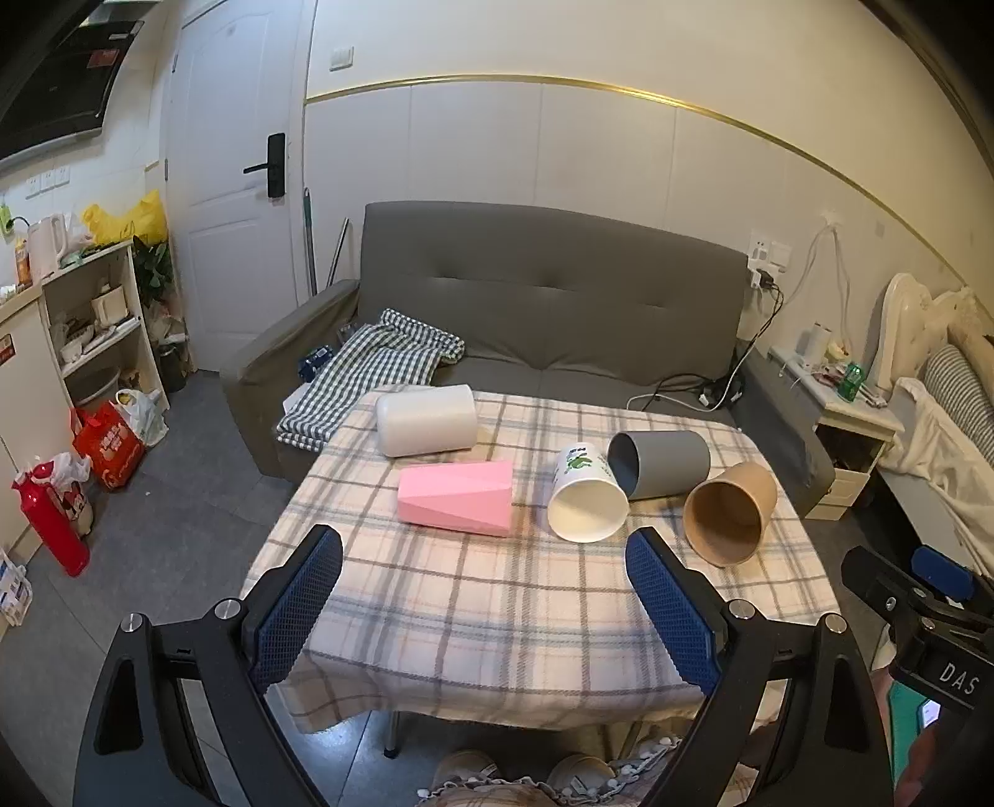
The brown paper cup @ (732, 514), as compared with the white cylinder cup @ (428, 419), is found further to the right in the image.
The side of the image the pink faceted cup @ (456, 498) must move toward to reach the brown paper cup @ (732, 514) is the right.
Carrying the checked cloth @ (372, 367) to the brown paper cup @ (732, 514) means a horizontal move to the right in the frame.
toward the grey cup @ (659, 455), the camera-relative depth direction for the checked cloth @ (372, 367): closer
